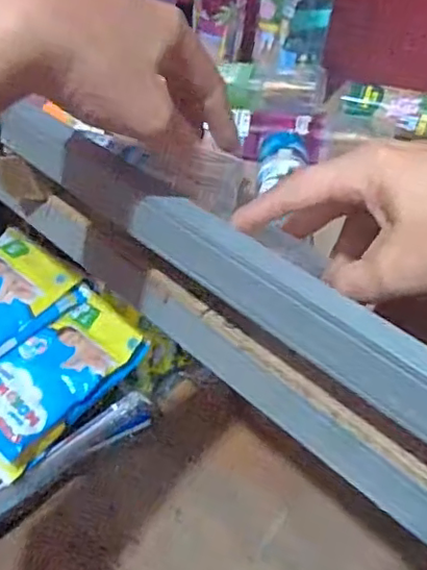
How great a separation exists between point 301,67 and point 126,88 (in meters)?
0.268

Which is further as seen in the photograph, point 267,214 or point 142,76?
point 267,214

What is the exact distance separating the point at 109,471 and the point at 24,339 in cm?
20.0

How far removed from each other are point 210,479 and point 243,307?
51.2 centimetres

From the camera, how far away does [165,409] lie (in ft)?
2.710

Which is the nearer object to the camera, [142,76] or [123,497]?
[142,76]

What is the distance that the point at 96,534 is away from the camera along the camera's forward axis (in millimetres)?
694

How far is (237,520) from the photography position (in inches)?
28.44

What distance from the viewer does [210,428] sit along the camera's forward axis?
0.804 m

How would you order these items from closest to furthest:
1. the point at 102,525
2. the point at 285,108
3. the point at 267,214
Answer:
the point at 267,214
the point at 285,108
the point at 102,525

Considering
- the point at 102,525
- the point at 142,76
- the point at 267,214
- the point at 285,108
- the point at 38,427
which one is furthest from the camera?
the point at 102,525

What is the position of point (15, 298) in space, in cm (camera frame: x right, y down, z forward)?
(-24.2, 1.6, 70.2)

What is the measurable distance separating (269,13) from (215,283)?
295mm

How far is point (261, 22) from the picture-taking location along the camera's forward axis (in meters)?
0.504

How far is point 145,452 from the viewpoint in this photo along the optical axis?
0.769 m

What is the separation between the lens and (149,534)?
70.3cm

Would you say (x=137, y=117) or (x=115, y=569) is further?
(x=115, y=569)

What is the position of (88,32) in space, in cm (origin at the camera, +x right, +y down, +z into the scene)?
(-4.8, -9.6, 22.5)

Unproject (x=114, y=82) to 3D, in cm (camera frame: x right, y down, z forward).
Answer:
(-4.1, -8.1, 24.0)

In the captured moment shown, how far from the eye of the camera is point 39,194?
419 millimetres

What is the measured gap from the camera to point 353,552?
0.703m

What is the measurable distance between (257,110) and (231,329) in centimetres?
21.5

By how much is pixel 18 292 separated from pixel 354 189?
1.749 ft
